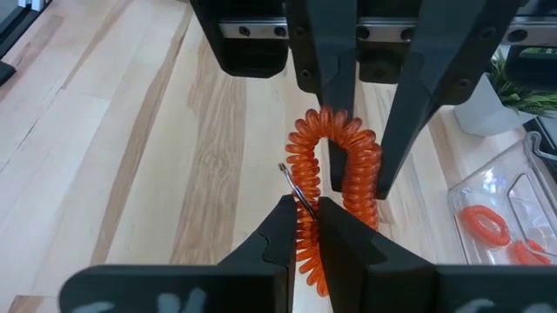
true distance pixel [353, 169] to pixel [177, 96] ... 0.253 m.
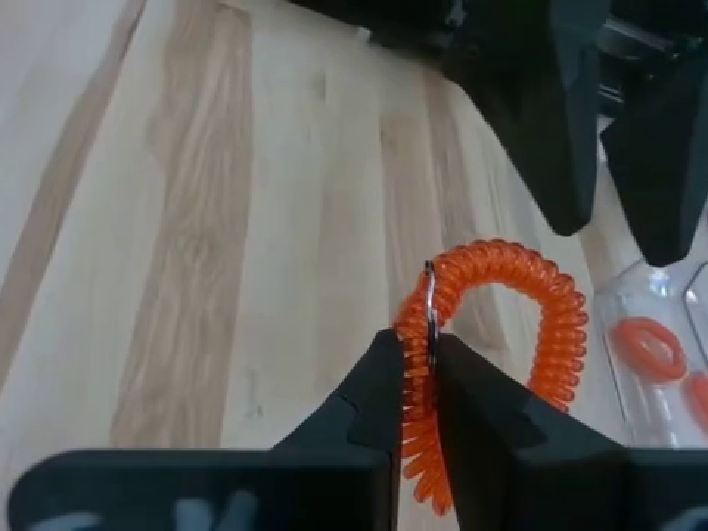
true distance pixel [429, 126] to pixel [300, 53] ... 0.117 m.
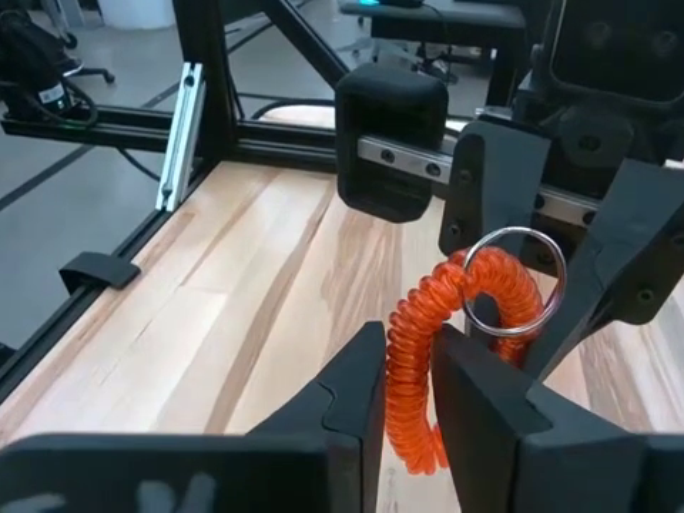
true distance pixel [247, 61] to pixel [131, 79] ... 0.746 m.
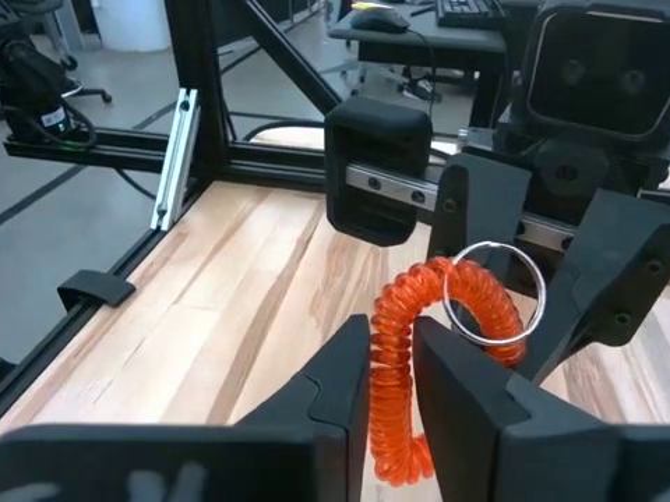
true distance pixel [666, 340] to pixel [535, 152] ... 0.288 m.
